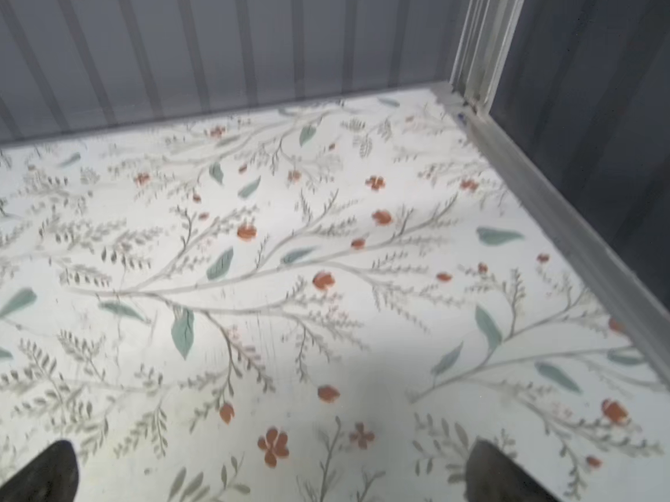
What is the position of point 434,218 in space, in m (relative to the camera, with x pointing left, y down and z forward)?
(-0.072, -0.023, 0.311)

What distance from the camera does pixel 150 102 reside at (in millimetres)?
420

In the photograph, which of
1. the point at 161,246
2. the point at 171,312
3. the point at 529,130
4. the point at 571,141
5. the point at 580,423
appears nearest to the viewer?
the point at 580,423

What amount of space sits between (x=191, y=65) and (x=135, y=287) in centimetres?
25.9

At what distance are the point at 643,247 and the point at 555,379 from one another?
0.162 m

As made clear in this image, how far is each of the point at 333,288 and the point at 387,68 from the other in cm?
30.4

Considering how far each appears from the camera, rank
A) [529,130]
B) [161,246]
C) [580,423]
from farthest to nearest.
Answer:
[529,130] → [161,246] → [580,423]

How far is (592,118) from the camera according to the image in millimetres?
354

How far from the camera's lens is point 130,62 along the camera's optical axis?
15.20 inches

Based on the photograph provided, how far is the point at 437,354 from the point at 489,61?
1.154 feet

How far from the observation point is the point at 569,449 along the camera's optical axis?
0.212 metres

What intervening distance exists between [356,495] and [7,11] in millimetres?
477

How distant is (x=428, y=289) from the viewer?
27.0 cm

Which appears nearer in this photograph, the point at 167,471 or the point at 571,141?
the point at 167,471

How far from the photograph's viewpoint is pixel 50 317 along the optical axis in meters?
0.243

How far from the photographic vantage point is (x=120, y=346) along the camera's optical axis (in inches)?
9.14

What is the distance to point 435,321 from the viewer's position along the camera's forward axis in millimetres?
254

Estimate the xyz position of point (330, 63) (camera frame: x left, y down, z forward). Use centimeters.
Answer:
(0.8, -20.0, 44.3)

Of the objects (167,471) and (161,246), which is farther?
(161,246)

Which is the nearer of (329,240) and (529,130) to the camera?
(329,240)

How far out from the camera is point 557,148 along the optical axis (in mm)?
396

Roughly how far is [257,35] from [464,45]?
23.3 centimetres

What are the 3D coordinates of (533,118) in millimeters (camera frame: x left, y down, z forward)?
(-191, -123, 420)
